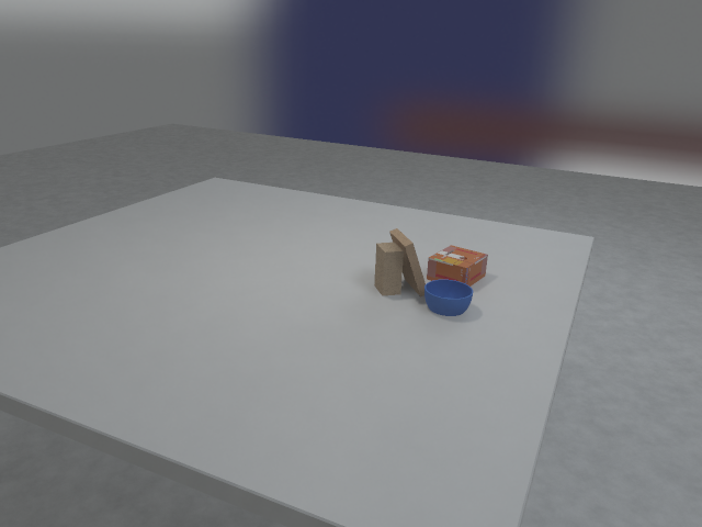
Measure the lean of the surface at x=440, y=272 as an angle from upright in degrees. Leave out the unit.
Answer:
0
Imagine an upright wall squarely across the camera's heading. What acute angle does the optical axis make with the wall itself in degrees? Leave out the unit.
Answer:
68
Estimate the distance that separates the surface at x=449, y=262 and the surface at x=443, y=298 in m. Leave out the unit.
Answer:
0.14
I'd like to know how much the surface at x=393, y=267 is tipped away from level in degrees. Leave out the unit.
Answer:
90
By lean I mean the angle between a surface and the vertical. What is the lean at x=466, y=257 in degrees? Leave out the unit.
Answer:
88
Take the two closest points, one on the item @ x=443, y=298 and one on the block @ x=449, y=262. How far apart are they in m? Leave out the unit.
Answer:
0.05
